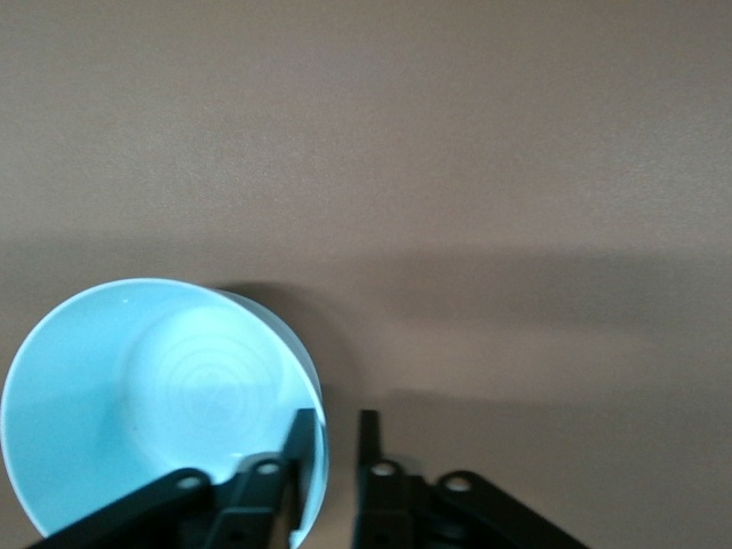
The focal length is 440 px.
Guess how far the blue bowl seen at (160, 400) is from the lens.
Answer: 19.4 centimetres
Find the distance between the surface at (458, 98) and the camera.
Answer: 17.5 centimetres
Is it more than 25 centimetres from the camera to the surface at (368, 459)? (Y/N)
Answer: N
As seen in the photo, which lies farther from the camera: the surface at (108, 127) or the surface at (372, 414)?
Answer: The surface at (108, 127)
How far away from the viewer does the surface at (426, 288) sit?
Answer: 18.4 centimetres
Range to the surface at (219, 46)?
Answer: 17.9 centimetres
